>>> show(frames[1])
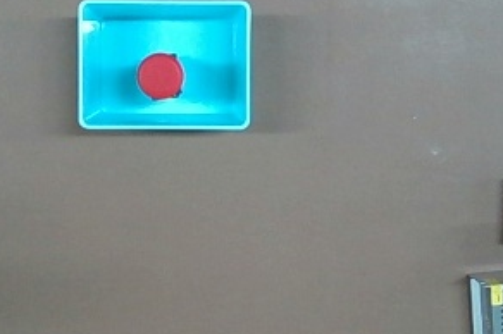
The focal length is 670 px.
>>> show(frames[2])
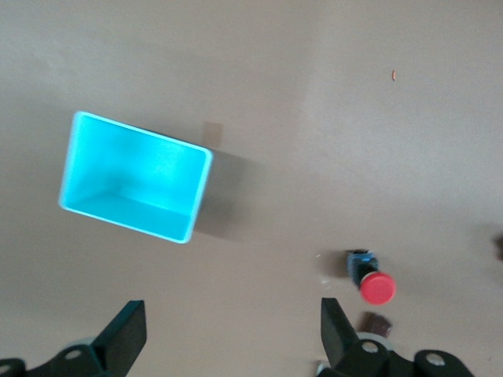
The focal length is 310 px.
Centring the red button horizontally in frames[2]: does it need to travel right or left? left
